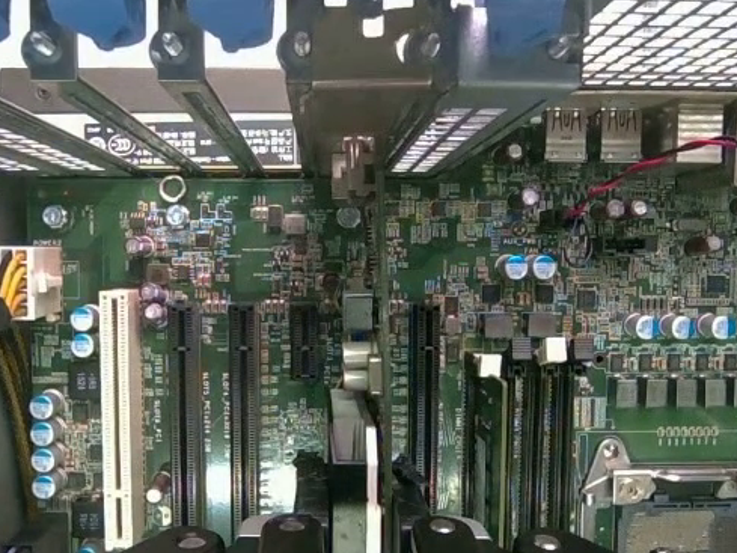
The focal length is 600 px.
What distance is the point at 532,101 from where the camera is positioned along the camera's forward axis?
0.106m

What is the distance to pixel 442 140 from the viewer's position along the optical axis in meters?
0.143

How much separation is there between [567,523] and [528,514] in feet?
0.046

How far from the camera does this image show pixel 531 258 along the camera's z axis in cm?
20.6

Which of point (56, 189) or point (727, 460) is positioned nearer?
point (56, 189)

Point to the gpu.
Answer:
(353,502)

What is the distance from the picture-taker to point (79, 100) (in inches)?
4.12

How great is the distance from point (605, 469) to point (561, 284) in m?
0.068

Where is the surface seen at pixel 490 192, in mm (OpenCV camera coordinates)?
(42, -29, 207)

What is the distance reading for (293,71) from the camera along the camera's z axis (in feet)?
0.316

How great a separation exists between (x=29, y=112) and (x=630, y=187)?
0.605 feet

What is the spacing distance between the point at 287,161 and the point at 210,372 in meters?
0.076

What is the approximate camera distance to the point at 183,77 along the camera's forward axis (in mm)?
95

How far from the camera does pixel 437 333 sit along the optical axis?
0.204 m

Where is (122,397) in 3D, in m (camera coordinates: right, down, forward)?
(-0.081, 0.040, 0.190)

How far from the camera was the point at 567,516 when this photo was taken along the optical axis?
21.0 centimetres
